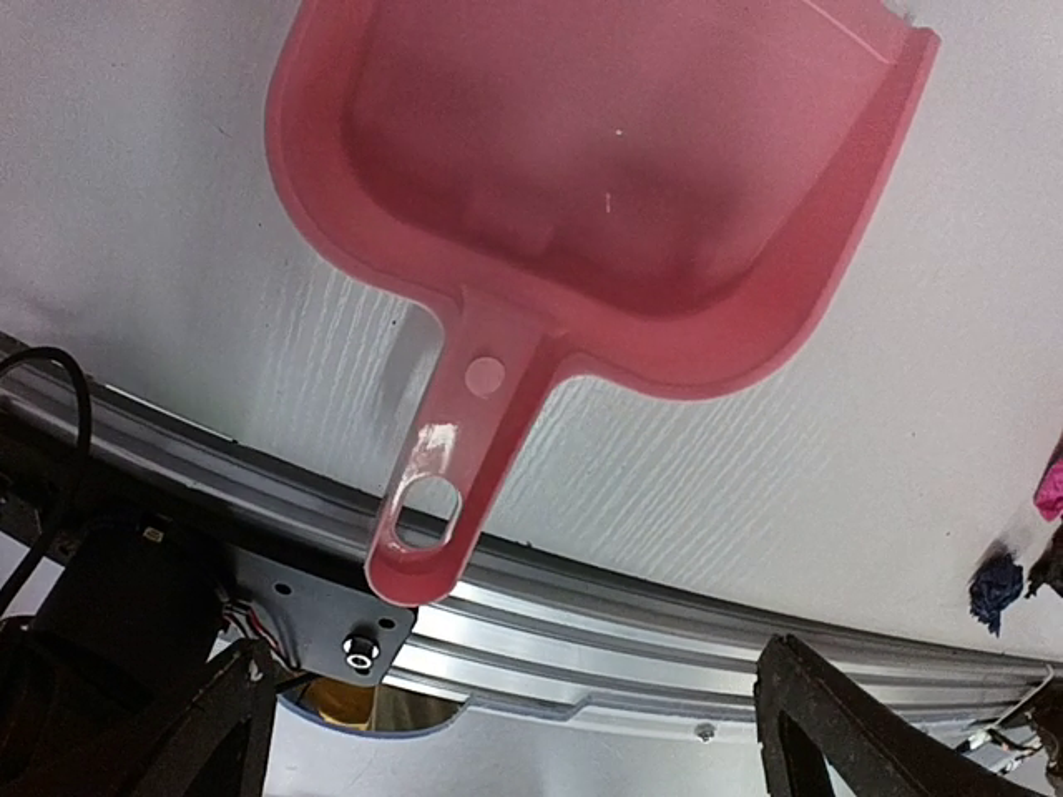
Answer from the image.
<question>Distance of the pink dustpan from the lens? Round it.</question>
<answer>5 in</answer>
